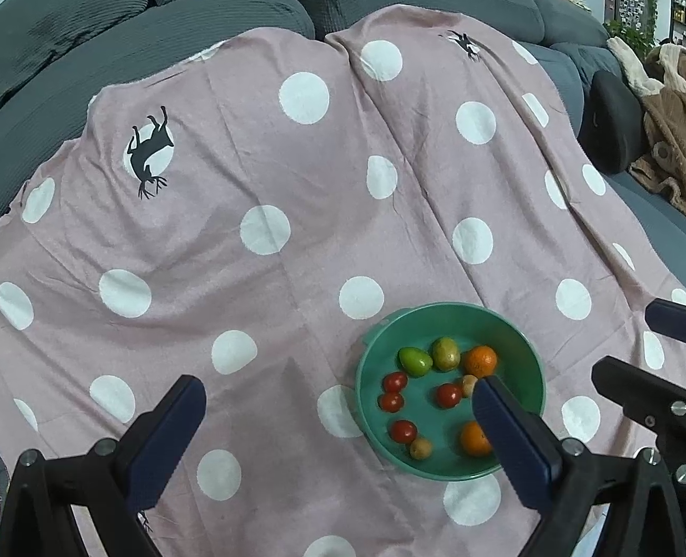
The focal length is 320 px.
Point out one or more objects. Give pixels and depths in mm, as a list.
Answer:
- green fruit [414, 360]: 379 mm
- green bowl [521, 343]: 323 mm
- pink polka-dot cloth [290, 206]: 407 mm

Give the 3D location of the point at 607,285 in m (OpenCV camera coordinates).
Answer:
(0.435, 0.007, 0.400)

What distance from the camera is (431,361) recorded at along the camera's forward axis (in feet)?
1.245

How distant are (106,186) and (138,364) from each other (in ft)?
0.799

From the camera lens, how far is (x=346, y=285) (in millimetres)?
495

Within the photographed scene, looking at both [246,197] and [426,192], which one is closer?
[246,197]

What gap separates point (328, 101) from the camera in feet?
1.221

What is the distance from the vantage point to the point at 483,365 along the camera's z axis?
0.353m

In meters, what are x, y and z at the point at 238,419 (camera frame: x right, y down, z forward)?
(-0.140, 0.188, 0.388)

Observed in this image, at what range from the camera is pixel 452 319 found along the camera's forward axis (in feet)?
1.245

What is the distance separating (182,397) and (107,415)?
38.8 centimetres

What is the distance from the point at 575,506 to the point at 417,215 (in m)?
0.481

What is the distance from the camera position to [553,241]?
436 millimetres

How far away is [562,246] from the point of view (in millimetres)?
433

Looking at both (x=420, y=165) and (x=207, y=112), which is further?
(x=420, y=165)

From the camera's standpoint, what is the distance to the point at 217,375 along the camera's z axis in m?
0.408

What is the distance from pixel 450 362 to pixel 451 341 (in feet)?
0.092

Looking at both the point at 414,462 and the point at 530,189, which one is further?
the point at 530,189
